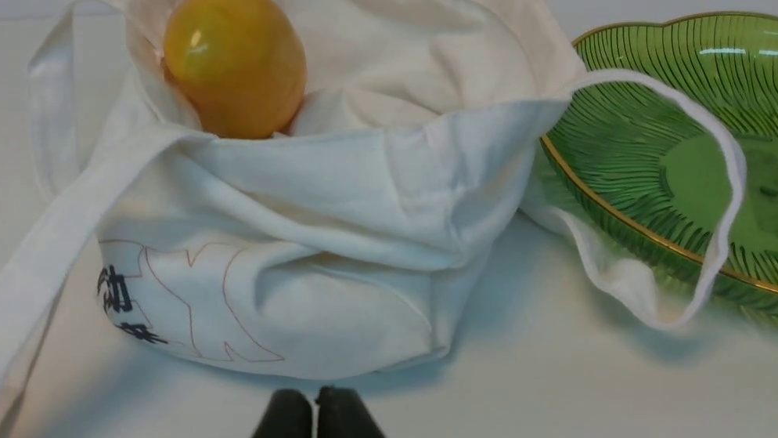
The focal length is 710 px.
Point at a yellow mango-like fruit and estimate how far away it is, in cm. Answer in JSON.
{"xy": [235, 56], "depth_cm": 32.7}
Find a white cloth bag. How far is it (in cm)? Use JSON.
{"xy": [297, 246], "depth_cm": 25.6}
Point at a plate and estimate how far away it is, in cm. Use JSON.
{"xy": [635, 157], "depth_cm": 38.3}
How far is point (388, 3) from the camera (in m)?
0.397
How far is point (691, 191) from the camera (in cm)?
36.7
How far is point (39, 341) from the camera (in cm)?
30.6
